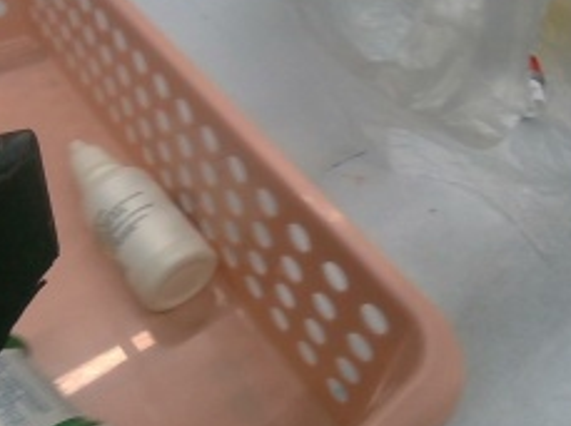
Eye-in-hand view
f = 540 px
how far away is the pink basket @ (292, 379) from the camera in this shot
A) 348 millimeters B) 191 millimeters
B
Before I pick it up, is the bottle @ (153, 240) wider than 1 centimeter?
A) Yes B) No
A
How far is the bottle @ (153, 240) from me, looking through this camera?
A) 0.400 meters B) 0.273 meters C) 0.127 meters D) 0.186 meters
D
